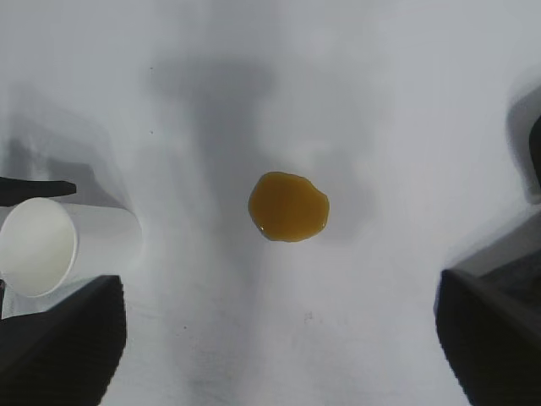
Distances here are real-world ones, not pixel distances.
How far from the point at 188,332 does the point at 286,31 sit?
0.24 metres

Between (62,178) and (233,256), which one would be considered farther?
(62,178)

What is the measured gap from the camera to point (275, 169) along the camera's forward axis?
1.053 ft

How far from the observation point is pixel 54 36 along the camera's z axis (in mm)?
398

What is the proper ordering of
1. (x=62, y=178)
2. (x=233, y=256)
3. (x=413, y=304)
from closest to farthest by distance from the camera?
1. (x=413, y=304)
2. (x=233, y=256)
3. (x=62, y=178)

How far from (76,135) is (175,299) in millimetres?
169

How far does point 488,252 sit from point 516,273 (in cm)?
2.1

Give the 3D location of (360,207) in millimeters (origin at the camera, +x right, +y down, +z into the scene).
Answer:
(60, 10, 298)

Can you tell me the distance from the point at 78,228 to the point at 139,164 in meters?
0.09

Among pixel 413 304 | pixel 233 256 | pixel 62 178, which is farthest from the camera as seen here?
pixel 62 178

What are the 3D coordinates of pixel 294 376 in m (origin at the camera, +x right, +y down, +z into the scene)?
(0.015, 0.127, 0.301)

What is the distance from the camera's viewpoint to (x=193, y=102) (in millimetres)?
348

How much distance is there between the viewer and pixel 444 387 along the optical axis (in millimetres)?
270

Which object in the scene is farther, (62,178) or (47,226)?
(62,178)

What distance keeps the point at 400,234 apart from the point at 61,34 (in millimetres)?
341

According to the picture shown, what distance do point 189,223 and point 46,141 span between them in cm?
16.2

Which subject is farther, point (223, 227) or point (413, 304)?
point (223, 227)

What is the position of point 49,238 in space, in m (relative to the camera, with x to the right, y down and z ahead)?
(-0.152, 0.031, 0.297)

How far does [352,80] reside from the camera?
12.15 inches

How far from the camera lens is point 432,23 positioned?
295 mm

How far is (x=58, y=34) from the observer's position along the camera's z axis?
15.61 inches

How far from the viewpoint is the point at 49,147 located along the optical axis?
1.276ft

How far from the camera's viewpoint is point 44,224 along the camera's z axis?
292 millimetres
